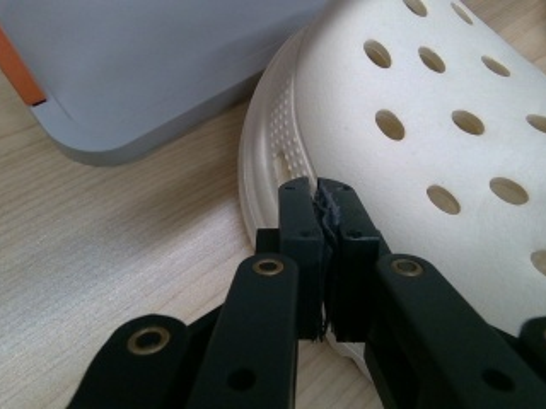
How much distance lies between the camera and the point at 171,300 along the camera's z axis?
13.3cm

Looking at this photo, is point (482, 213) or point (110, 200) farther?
point (110, 200)

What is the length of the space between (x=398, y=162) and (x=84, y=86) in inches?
4.85

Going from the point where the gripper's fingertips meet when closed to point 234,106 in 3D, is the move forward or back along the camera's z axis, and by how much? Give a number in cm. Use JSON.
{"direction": "forward", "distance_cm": 5.4}

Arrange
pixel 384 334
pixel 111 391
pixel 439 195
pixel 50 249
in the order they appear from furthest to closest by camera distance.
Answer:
pixel 50 249, pixel 439 195, pixel 384 334, pixel 111 391

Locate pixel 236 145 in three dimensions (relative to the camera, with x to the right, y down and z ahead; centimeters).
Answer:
(-1.6, -2.5, 15.9)

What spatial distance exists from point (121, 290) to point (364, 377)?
9.4cm

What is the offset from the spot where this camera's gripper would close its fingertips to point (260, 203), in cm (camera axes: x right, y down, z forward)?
(-1.5, -0.2, 0.4)

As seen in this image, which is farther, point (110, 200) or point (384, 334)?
point (110, 200)

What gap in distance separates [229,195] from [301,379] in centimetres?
7.4

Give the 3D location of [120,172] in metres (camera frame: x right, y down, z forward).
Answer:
(-0.060, -0.012, 0.145)

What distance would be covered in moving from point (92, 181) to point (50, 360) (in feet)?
0.208

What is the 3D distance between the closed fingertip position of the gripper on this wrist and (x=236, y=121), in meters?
0.070

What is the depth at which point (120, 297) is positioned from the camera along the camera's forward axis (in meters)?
0.130

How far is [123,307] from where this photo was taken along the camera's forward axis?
0.424ft

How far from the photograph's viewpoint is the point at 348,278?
0.254ft

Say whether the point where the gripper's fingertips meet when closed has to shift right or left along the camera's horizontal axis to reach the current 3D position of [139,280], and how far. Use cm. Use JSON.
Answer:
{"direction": "left", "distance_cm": 5.9}

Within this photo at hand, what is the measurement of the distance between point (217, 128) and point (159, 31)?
0.165 feet

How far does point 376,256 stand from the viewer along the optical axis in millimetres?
76

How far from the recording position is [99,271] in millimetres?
132

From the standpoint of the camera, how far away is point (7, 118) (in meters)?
0.144

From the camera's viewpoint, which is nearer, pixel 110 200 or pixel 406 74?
pixel 406 74

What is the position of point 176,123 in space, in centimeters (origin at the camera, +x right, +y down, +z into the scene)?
(-3.9, -3.3, 14.9)

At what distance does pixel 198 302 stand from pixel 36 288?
2.15 inches

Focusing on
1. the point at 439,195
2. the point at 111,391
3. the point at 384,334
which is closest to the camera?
the point at 111,391

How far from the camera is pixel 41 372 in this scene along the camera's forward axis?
11.8 centimetres

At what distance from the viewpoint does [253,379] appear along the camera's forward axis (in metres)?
0.049
